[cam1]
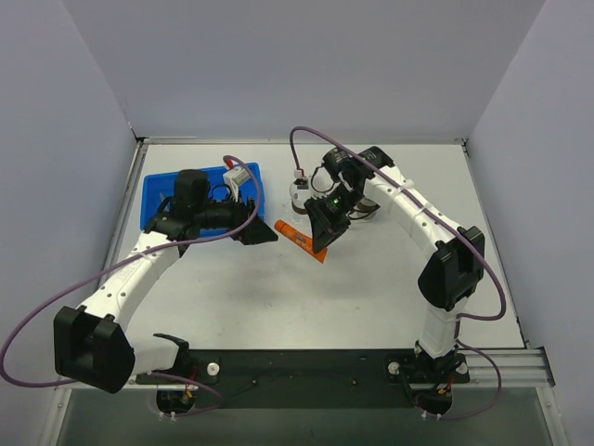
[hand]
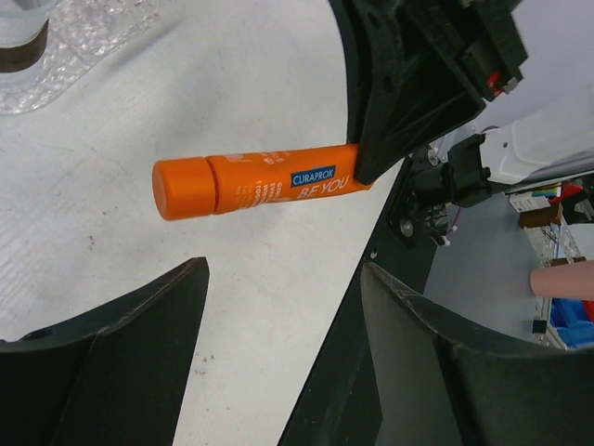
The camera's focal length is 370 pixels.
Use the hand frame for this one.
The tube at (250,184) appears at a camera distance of 0.175m.
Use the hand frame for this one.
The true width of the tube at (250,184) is 0.025m.
